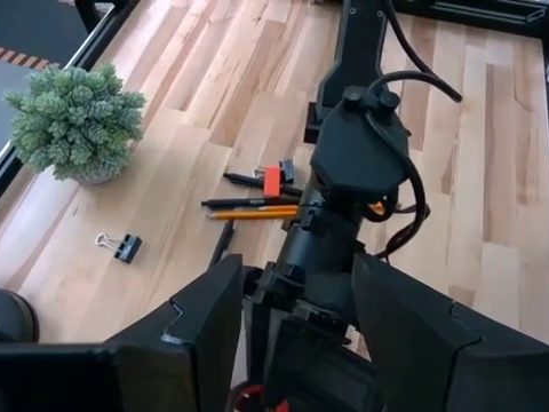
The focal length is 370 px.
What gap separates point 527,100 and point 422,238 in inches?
12.57

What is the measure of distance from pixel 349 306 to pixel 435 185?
33.2 centimetres

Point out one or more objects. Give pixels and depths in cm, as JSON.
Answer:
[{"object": "orange-black marker", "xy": [273, 181], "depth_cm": 48.9}]

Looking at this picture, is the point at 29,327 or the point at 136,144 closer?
the point at 29,327

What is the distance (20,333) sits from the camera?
0.38 metres

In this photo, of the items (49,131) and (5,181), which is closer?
(49,131)

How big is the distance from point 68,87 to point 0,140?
5.042 ft

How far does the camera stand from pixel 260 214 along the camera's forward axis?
1.569ft

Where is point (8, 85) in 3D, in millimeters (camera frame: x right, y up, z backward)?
(-1262, 573, -1731)

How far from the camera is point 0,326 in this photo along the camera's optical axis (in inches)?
15.10

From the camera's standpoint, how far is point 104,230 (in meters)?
0.47

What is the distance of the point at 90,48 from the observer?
1.977 ft

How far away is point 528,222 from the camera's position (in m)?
0.48

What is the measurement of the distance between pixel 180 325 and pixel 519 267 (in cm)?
50.8

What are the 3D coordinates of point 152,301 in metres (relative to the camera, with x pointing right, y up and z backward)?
(-0.142, -0.111, -0.429)

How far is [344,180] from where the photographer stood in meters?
0.25

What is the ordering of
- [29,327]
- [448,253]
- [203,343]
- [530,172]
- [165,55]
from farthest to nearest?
[165,55] → [530,172] → [448,253] → [29,327] → [203,343]

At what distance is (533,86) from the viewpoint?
0.60m
